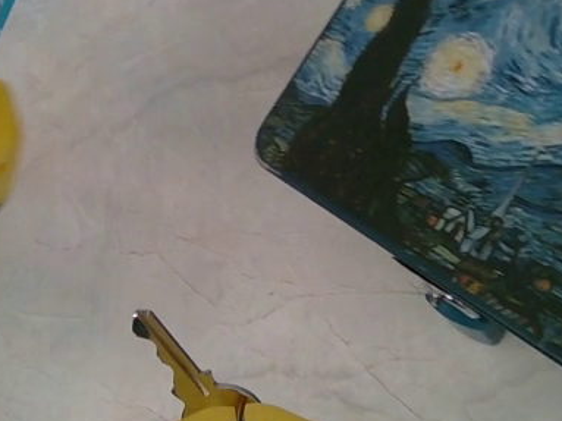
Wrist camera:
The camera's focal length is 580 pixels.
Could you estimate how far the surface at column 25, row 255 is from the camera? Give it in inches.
About 16.9 in.
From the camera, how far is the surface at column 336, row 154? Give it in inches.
About 8.1 in.
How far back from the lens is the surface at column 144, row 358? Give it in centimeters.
About 32.6 cm.
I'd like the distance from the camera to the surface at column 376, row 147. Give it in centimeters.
About 19.7 cm.
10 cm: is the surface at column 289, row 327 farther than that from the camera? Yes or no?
Yes.
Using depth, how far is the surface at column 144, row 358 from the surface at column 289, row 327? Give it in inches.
About 3.9 in.
